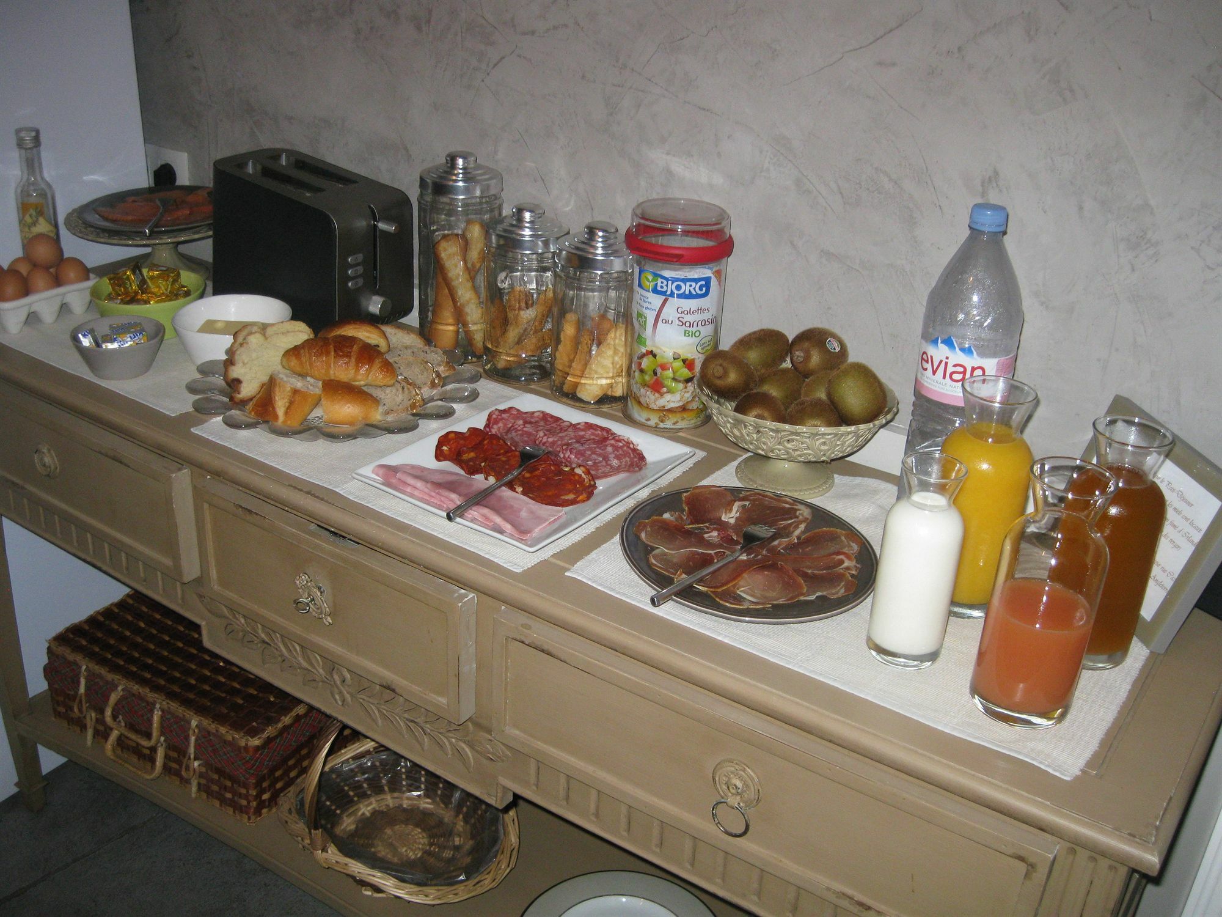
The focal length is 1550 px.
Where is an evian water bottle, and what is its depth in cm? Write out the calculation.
Position in the image: (965, 326)
Endpoints: (926, 446), (1002, 206)
Apparent size = √((1002 − 926)² + (446 − 206)²) = 252 px
True size ≈ 24.5 cm
Distance from the camera = focal length × true size ÷ apparent size = 1550 × 24.5 ÷ 252 = 150.7 cm
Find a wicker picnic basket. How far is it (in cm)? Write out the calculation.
Position in the image: (179, 707)
Endpoints: (52, 638), (299, 775)
Apparent size = √((299 − 52)² + (775 − 638)²) = 282 px
True size ≈ 37.1 cm
Distance from the camera = focal length × true size ÷ apparent size = 1550 × 37.1 ÷ 282 = 203.9 cm
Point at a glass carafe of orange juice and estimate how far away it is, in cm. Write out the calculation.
Position in the image: (1128, 529)
Endpoints: (1111, 666), (1137, 417)
Apparent size = √((1137 − 1111)² + (666 − 417)²) = 250 px
True size ≈ 21.5 cm
Distance from the camera = focal length × true size ÷ apparent size = 1550 × 21.5 ÷ 250 = 133.3 cm
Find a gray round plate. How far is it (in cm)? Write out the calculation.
Position in the image: (746, 614)
Endpoints: (619, 543), (871, 589)
Apparent size = √((871 − 619)² + (589 − 543)²) = 256 px
True size ≈ 23.5 cm
Distance from the camera = focal length × true size ÷ apparent size = 1550 × 23.5 ÷ 256 = 142.3 cm
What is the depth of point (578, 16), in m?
1.770
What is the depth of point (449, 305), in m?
1.861
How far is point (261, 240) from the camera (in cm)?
186.9
